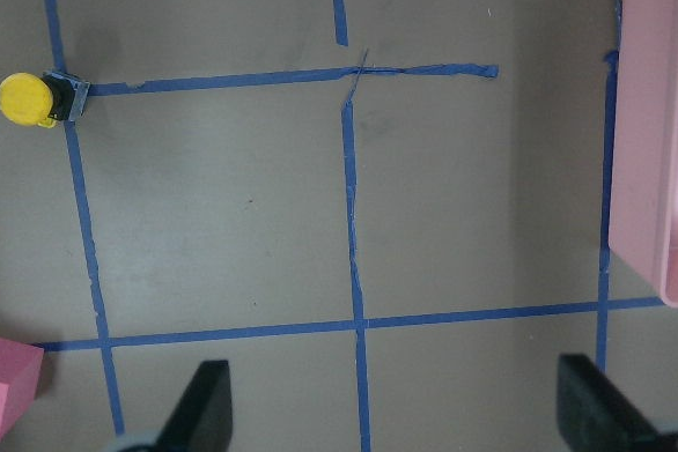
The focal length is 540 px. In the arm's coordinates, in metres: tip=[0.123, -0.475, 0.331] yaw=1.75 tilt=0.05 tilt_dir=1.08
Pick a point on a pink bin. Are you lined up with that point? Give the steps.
Pink bin: pixel (665, 162)
Spot straight below the gripper: (354, 192)
Error right in the picture: about 0.227 m
Error up in the picture: about 0.031 m
Picture right, in the arm's axes = (cos(yaw), sin(yaw)) = (cos(1.75), sin(1.75)) = (-0.178, 0.984)
Picture up, in the arm's axes = (-sin(yaw), cos(yaw)) = (-0.984, -0.178)
Move = error right * picture right + error up * picture up = 0.227 * (-0.178, 0.984) + 0.031 * (-0.984, -0.178) = (-0.071, 0.218) m
Goal = tip + move = (0.123, -0.475) + (-0.071, 0.218) = (0.052, -0.257) m
Length of the move = sqrt((-0.071)^2 + 0.218^2) = 0.229 m
Lined up (within 0.02 m)? 0.229 >= 0.02, so no
